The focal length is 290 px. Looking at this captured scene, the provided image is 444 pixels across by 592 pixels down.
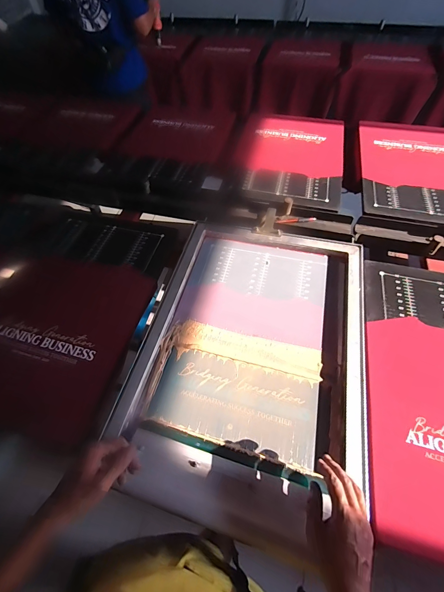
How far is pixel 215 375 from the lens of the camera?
0.637 metres

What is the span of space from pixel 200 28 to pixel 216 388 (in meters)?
2.198

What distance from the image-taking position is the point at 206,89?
1635mm

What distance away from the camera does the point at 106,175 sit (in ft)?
3.314

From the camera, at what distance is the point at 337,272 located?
2.491ft

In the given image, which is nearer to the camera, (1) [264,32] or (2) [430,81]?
(2) [430,81]

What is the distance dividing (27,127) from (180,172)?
71.4 cm

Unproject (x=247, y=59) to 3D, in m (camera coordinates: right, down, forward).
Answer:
(0.141, -1.307, 1.541)

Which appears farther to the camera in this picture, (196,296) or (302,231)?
(302,231)

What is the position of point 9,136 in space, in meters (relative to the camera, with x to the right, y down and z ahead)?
(-0.857, -0.646, 1.107)

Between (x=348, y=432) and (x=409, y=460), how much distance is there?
0.116 meters

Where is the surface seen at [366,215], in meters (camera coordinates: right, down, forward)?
(0.440, -0.249, 0.905)

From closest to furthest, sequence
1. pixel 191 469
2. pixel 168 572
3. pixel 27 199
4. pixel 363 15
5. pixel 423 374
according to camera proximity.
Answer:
pixel 168 572 → pixel 191 469 → pixel 423 374 → pixel 27 199 → pixel 363 15

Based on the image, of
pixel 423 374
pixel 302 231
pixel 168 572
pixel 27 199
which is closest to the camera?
pixel 168 572

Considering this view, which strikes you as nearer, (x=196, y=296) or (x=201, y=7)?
(x=196, y=296)

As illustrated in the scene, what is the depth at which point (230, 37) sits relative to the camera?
165.6 centimetres

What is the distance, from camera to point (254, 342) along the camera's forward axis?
675 millimetres

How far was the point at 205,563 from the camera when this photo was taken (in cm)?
42.7

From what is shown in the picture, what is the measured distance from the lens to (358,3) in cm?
162.0

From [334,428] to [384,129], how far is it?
1.176 m

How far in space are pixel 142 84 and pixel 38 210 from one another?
1.120 m

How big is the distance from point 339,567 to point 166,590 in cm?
21.3

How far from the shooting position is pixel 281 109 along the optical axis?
63.86 inches
